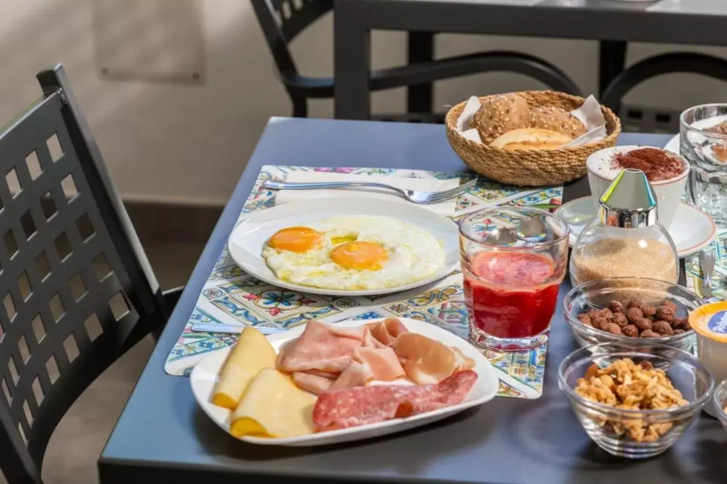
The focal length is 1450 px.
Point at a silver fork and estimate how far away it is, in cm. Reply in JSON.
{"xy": [400, 192], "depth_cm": 139.1}
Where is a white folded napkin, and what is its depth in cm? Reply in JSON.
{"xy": [366, 190], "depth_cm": 140.0}
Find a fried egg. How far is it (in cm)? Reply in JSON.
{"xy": [354, 254], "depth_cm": 123.0}
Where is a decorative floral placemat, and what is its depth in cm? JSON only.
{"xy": [304, 308], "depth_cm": 118.9}
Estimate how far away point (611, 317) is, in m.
1.103
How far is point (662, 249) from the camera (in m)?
1.161
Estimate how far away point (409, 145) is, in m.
1.531
